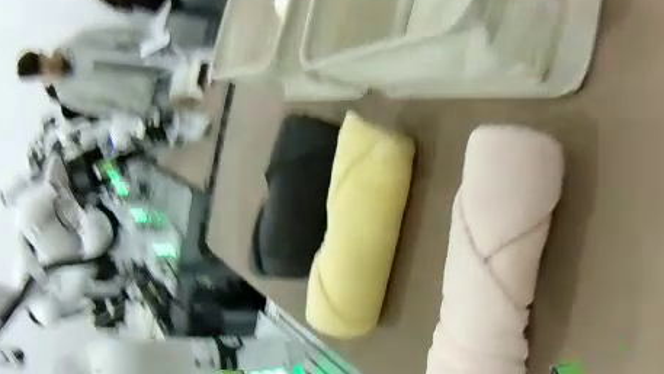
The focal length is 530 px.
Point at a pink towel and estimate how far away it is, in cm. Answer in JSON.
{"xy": [494, 265], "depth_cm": 36.2}
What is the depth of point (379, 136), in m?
0.50
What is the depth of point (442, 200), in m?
0.50
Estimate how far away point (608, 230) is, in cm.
35.6
